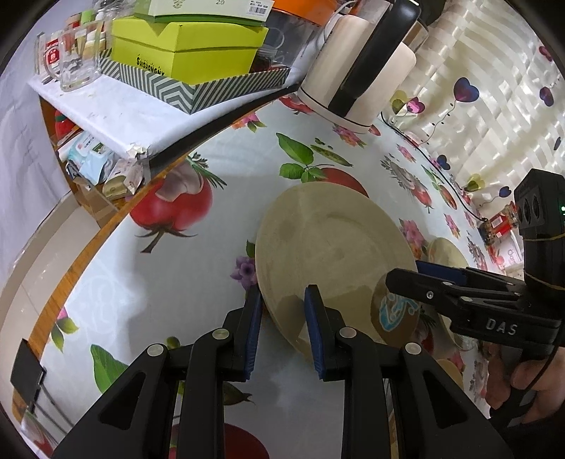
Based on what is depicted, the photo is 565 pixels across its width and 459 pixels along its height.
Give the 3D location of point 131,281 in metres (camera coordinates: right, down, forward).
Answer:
(-0.089, 0.027, 0.105)

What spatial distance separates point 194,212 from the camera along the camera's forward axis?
0.467 ft

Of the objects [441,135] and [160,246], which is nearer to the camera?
[160,246]

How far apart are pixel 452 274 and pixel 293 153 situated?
0.646 ft

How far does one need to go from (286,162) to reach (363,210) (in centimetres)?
8.5

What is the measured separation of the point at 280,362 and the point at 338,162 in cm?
21.3

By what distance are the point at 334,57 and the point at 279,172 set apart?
0.695ft

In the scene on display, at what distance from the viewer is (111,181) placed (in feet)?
1.151

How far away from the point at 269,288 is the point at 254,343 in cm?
3.9

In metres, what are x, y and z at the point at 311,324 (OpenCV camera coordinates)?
(0.014, 0.039, 0.090)

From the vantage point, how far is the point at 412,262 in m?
0.169

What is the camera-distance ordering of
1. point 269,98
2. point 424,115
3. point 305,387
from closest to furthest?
point 305,387 → point 269,98 → point 424,115

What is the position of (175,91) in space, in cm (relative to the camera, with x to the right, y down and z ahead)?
(-11.5, -15.8, 17.6)

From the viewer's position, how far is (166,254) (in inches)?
4.80

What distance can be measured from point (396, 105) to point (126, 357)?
1.943ft

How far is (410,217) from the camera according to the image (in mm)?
242

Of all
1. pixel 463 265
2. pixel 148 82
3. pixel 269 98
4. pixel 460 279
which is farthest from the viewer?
pixel 269 98

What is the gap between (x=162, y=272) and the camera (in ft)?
0.381

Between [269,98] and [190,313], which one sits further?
[269,98]

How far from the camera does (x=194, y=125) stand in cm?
19.8

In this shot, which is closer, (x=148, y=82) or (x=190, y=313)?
(x=190, y=313)

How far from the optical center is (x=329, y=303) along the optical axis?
134 millimetres

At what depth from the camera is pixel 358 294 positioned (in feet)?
0.479
